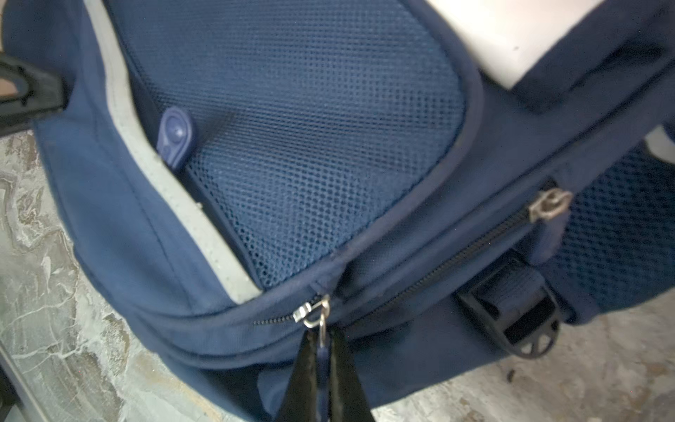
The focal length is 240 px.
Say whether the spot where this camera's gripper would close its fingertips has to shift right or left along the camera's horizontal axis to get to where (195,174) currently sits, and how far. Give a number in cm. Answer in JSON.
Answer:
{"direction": "left", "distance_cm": 4.6}

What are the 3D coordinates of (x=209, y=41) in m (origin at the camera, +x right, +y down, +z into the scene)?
(-0.047, -0.066, 0.101)

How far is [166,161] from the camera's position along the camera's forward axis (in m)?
0.09

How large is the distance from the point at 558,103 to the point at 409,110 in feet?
0.14

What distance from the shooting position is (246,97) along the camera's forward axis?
0.09m

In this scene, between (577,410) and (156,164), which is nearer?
(156,164)

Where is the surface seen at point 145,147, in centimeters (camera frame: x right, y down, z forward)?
(-6.7, -2.1, 9.0)

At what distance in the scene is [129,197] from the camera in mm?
100

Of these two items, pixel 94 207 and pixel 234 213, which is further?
pixel 94 207

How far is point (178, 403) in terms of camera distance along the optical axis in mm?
198

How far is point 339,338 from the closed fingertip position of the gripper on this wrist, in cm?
1.5

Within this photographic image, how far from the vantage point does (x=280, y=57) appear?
88 millimetres

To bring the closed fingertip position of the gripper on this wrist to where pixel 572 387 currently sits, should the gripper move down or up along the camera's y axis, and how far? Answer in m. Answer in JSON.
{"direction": "down", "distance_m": 0.049}

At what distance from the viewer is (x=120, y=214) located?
0.10 m

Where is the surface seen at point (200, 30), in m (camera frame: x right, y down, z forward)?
(-0.053, -0.072, 0.104)

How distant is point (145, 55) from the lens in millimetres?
111

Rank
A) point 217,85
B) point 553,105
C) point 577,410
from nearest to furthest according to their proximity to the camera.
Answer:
point 553,105
point 217,85
point 577,410

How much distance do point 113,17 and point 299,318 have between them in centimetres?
16.7

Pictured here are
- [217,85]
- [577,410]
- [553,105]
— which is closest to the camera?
[553,105]

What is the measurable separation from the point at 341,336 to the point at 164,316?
66mm

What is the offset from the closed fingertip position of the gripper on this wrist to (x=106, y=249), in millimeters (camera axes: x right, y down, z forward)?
(-89, -33, 5)

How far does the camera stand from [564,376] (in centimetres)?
14.1

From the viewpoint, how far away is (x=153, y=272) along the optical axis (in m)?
0.09

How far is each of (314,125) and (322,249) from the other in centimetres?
3.9

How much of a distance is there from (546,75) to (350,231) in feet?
0.22

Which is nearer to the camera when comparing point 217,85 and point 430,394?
point 217,85

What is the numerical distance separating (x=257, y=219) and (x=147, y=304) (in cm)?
5.4
